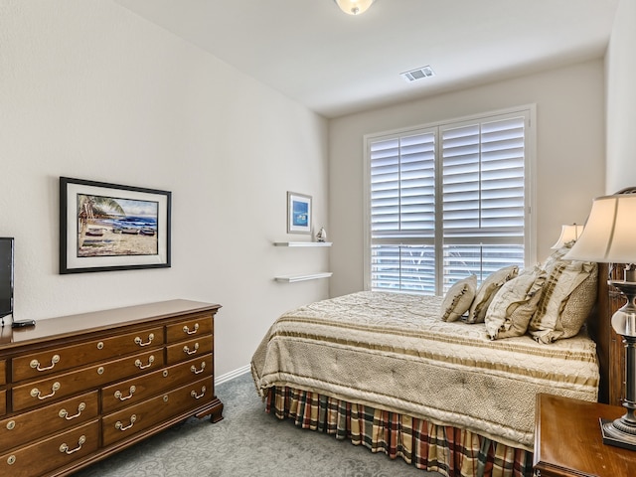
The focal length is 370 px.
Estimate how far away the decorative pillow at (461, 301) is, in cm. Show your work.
Edges: (471, 275), (447, 322)
Actual size ≈ 34.2 cm
Apparent size = √((471 − 447)² + (322 − 275)²) = 53 px
Depth = focal length × actual size / apparent size = 370 × 34.2 / 53 = 238.8 cm
